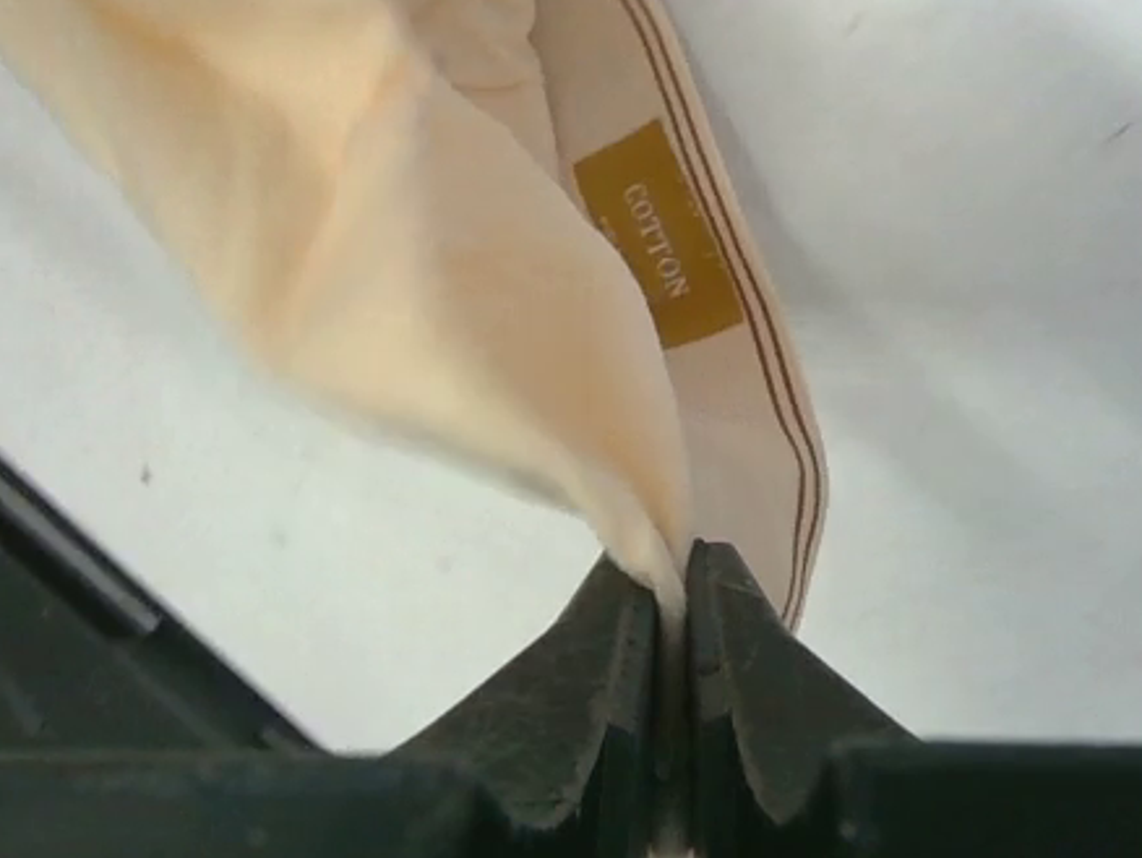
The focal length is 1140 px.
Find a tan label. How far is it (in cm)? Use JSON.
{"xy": [634, 191], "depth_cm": 26.7}
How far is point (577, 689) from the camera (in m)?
0.09
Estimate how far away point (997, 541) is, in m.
0.30
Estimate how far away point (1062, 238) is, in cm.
27.2
